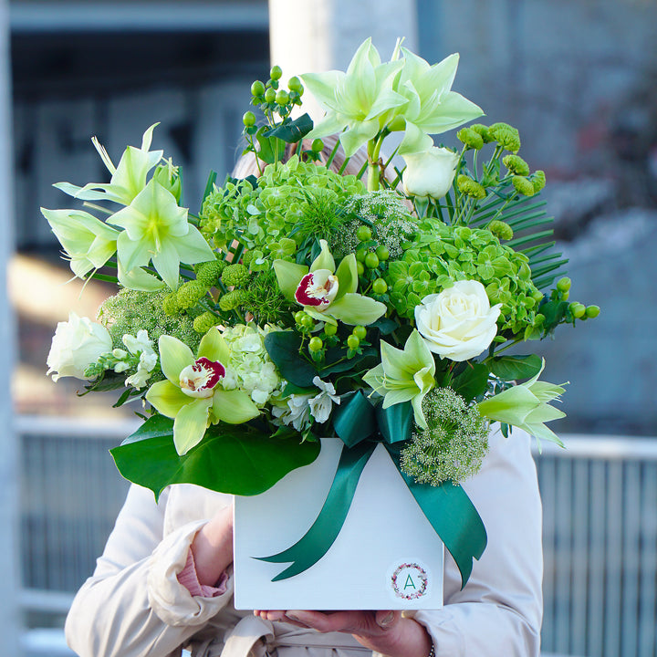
(1) will need to grip the floral arrangement, how wide is it
No need to be exact. Answer in a sentence.
Solution: I'd put it at 489mm.
(2) How wide does the teal ribbon bow measure? No need to be exact. Tell me briefly.
Solution: Close to 175mm.
(3) What's the range from the camera to the beige jacket? No need to be exact. Answer in a sentence.
Solution: It's about 1325mm away.
